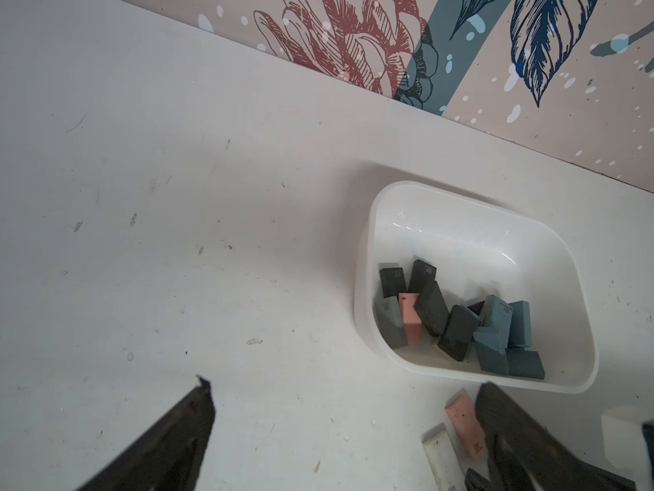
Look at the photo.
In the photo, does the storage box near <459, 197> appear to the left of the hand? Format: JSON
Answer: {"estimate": false}
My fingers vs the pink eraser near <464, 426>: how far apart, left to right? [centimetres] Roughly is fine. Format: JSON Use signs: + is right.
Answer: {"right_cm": 12}
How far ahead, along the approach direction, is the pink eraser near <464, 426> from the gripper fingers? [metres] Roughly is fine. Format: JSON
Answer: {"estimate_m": 0.10}
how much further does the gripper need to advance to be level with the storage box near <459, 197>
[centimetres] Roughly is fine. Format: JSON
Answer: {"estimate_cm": 21}
